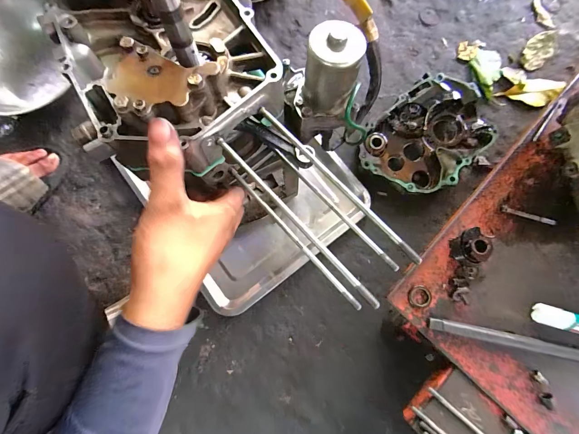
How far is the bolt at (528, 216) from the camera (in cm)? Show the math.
Opposite edges: (500, 207), (556, 224)
Physical size ≈ 7.5 cm
Apparent size = √((556 - 500)² + (224 - 207)²) = 59 px
Focal length ≈ 280 px
Depth = focal length × physical size / apparent size = 280 × 7.5 / 59 = 35.6 cm
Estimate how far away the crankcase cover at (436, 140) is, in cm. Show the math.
Opposite edges: (374, 175), (475, 84)
Physical size ≈ 25.5 cm
Apparent size = √((475 - 374)² + (175 - 84)²) = 136 px
Depth = focal length × physical size / apparent size = 280 × 25.5 / 136 = 52.5 cm
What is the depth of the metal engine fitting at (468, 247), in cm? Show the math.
Opposite edges: (448, 245), (492, 245)
Physical size ≈ 5.3 cm
Apparent size = 492 - 448 = 44 px
Depth = focal length × physical size / apparent size = 280 × 5.3 / 44 = 33.7 cm
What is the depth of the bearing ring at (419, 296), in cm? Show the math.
Opposite edges: (407, 296), (431, 296)
Physical size ≈ 2.9 cm
Apparent size = 431 - 407 = 24 px
Depth = focal length × physical size / apparent size = 280 × 2.9 / 24 = 33.8 cm
